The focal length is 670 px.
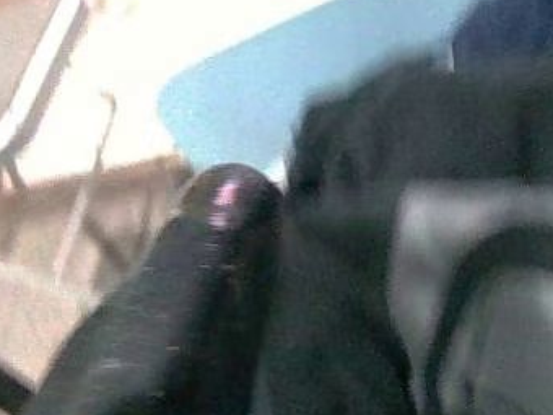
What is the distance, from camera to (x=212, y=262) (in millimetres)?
75

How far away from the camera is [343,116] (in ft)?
0.94

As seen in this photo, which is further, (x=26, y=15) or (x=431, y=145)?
(x=26, y=15)

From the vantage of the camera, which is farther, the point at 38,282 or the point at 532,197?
the point at 38,282

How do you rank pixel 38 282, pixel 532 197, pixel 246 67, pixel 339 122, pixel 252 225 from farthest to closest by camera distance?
pixel 38 282, pixel 246 67, pixel 339 122, pixel 532 197, pixel 252 225

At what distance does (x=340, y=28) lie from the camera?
38.5cm

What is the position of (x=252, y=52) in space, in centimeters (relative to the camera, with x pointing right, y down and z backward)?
(-1.4, -9.2, -39.3)

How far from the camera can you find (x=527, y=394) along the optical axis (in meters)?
0.16

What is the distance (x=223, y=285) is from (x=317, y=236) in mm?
147

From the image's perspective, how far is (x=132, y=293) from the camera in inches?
2.81

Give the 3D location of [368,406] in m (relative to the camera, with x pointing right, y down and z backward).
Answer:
(0.025, 0.054, -0.182)

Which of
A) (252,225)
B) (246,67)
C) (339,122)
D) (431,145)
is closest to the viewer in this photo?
(252,225)

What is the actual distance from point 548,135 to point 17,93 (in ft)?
2.63

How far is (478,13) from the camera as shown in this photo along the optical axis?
0.34 metres

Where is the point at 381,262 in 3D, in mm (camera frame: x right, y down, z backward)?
(33, 17, -204)

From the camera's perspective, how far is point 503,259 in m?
0.17

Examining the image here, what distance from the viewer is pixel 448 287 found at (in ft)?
0.61

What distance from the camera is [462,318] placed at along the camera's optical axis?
0.589ft

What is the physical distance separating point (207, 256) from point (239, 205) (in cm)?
1.6

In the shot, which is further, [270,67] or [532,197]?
[270,67]

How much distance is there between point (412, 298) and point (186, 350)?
0.453 ft
